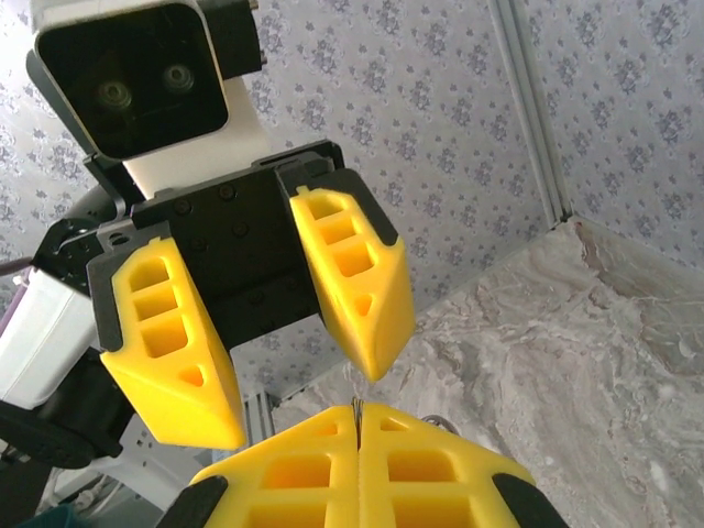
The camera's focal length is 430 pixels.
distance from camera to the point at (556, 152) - 0.816 meters
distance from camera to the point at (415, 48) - 0.688 meters
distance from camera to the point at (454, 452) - 0.069 meters
